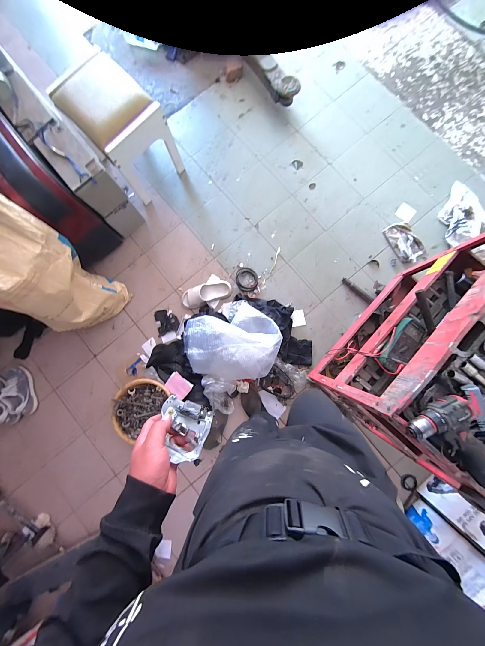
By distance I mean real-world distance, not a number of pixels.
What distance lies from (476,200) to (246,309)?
145.5cm

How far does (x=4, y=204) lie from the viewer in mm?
860

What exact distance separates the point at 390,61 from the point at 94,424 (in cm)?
278.3

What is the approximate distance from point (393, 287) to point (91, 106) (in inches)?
64.02

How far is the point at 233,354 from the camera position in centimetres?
119.3

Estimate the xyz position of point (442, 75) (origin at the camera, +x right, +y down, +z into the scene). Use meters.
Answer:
(1.204, -1.494, 1.441)

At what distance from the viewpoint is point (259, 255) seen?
1.419 m

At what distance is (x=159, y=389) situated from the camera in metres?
1.291

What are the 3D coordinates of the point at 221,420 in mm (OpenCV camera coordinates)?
(-110, 526, 1284)

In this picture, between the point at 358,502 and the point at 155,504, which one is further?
the point at 155,504

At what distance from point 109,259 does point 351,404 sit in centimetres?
146.9

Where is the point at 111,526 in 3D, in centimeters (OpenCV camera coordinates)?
(-17.1, 26.7, 31.4)

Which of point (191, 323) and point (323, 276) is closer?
point (191, 323)

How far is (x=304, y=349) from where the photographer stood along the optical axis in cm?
133.9

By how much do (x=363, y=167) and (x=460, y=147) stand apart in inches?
22.46

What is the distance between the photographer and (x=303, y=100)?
4.815ft

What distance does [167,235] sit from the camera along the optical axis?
144.5cm

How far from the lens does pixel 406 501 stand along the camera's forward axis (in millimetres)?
1233

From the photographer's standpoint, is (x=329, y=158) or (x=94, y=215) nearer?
(x=94, y=215)

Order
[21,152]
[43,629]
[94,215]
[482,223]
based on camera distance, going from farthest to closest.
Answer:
1. [482,223]
2. [94,215]
3. [21,152]
4. [43,629]

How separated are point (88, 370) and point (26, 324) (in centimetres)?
42.8

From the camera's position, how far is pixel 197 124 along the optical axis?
4.943ft

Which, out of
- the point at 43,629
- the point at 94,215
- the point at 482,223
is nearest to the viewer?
the point at 43,629
